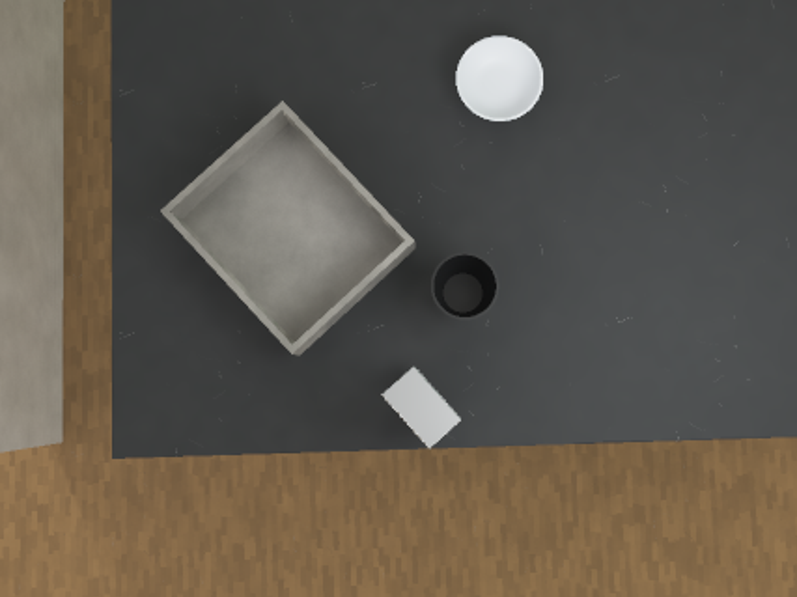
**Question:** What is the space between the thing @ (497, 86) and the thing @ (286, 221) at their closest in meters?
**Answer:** 0.15

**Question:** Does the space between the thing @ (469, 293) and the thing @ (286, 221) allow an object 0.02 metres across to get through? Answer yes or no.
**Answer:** Yes

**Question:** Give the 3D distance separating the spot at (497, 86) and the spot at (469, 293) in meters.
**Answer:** 0.25

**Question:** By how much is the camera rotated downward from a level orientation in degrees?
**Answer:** 84

